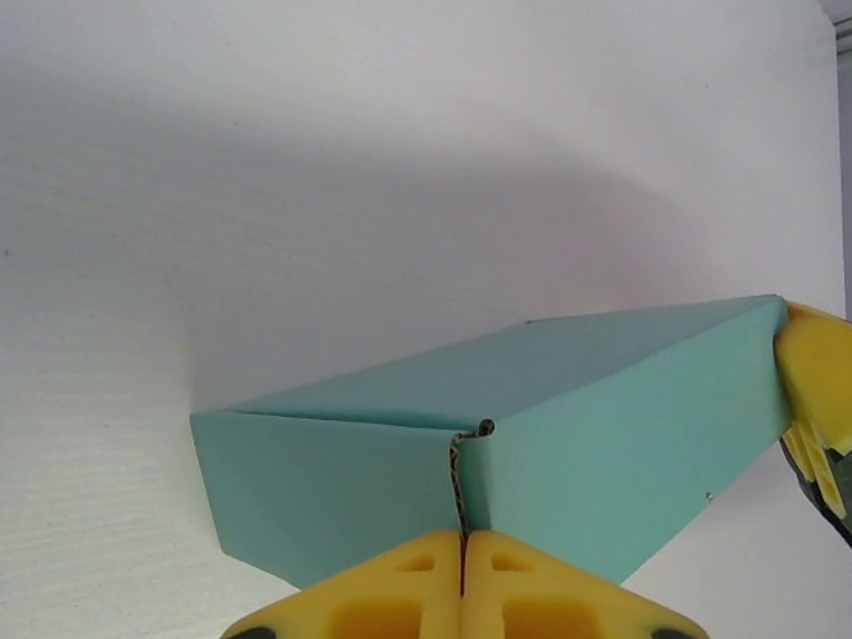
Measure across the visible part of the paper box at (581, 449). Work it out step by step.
Actual size ≈ 16.8 cm
Edges: (208, 491), (785, 427)
Apparent size = √((785 - 208)² + (491 - 427)²) = 581 px
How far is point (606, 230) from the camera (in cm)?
28.6
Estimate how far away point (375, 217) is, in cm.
19.1
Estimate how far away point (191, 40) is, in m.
0.152
